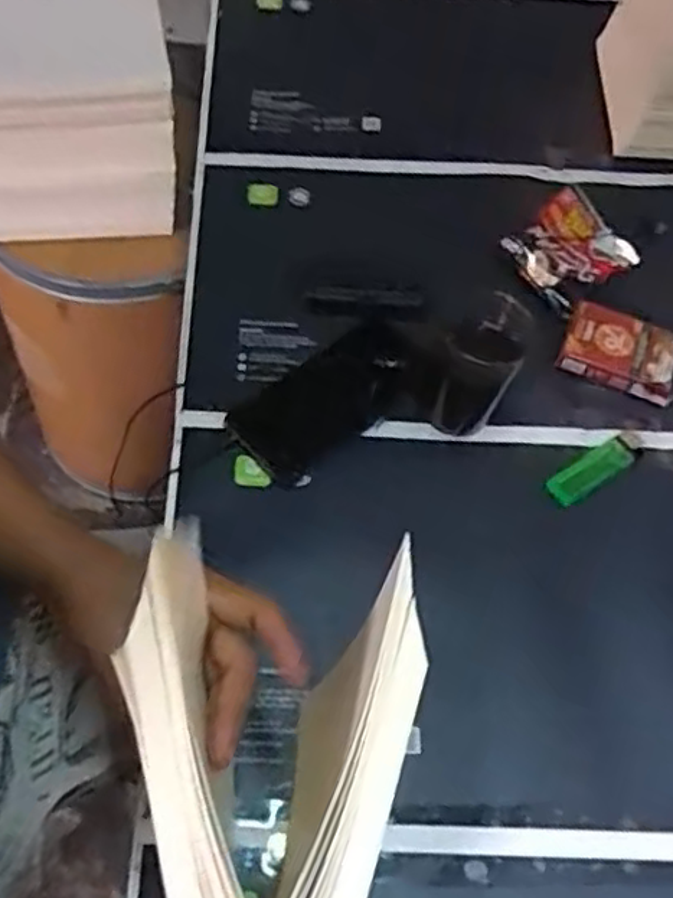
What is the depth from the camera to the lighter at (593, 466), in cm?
60.7
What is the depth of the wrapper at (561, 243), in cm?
69.9
